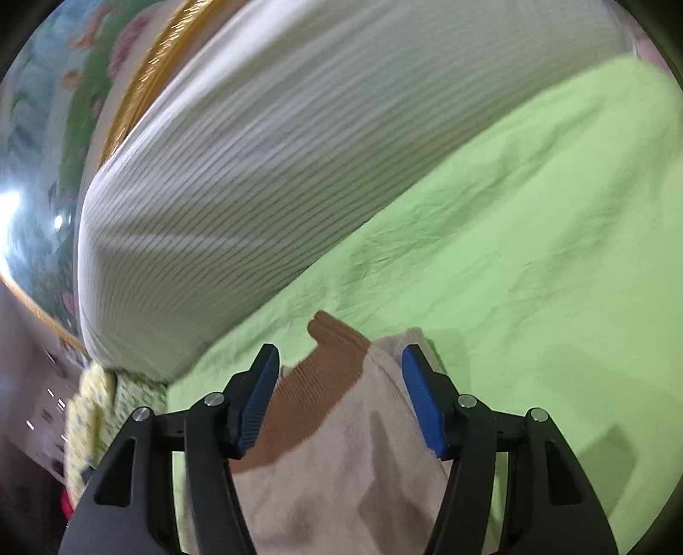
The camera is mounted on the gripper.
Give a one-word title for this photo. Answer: Bedding
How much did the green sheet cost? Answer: Can't tell from the photo.
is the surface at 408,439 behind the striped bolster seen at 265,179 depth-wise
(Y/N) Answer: N
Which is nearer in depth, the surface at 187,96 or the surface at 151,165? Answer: The surface at 187,96
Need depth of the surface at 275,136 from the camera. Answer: 21 cm
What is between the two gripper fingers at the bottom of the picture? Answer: It is a piece of soft cloth in beige and brown.
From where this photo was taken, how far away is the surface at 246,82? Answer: 18 cm
